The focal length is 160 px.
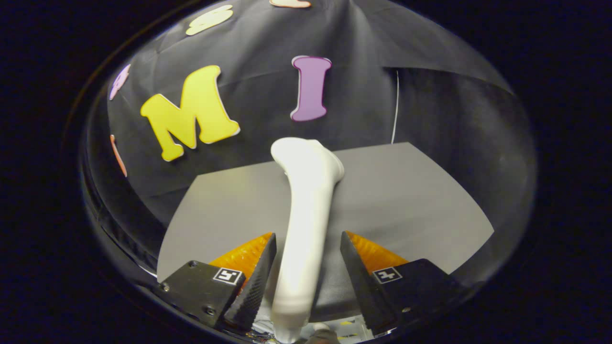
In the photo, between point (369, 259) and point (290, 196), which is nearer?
point (369, 259)

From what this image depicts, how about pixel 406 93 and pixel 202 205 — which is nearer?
pixel 202 205

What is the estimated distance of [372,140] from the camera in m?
0.68

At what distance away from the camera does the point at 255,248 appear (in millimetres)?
111

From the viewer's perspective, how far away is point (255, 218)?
0.687 feet

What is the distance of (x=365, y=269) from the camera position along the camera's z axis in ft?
0.26

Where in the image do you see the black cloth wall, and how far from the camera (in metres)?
[430,110], 0.355 metres

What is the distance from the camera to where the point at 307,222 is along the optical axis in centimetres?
13.7

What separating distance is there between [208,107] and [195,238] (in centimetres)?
43.0

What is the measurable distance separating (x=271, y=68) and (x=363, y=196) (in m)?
0.52

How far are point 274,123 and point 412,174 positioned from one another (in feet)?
1.59

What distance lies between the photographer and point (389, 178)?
24.9 centimetres

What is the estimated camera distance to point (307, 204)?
0.494ft

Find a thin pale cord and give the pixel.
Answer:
(395, 120)

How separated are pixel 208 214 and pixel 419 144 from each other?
68.4 centimetres

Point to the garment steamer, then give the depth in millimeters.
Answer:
[306, 215], 142 millimeters

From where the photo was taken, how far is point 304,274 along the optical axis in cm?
10.3

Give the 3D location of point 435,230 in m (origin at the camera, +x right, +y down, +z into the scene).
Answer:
(0.170, 0.081, 0.150)

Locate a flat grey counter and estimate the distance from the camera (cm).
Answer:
(406,200), 20.3 cm

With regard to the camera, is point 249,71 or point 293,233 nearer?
point 293,233

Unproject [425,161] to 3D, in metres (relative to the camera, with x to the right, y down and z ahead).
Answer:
(0.258, -0.043, 0.279)
